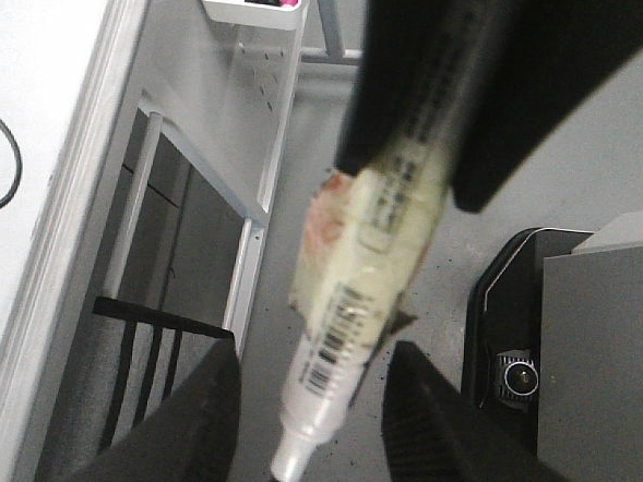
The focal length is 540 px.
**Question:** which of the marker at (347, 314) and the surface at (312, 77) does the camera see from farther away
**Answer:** surface at (312, 77)

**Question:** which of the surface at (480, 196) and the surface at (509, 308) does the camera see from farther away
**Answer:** surface at (509, 308)

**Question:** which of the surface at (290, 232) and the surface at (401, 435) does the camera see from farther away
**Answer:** surface at (290, 232)

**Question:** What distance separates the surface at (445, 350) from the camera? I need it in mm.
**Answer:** 1013

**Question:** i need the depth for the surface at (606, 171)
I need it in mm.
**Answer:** 1058

